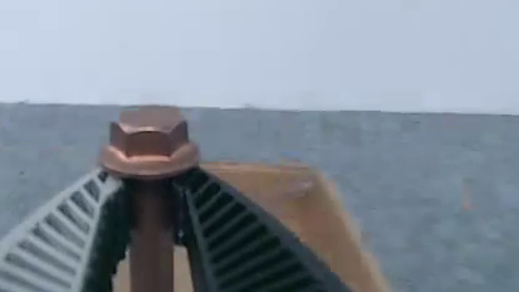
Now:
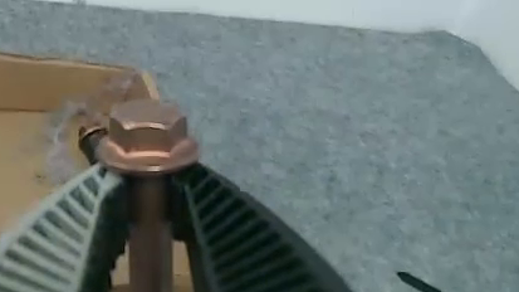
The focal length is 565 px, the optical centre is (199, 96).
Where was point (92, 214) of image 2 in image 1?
on the gripper
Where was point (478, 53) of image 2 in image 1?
out of view
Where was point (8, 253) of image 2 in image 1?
on the gripper
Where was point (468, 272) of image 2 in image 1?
out of view
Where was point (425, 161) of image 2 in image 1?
out of view
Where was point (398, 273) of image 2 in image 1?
out of view
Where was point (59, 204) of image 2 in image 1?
on the gripper
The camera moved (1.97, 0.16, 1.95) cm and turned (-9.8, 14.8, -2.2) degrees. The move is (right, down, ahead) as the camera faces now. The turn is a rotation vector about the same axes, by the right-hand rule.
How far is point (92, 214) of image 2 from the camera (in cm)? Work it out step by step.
Same point in image 1: it moves with the camera, so can't triangulate
Estimated depth ≈ 10.3 cm
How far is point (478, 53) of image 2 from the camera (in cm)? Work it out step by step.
Same point in image 1: out of view, so can't triangulate
Estimated depth ≈ 70.0 cm
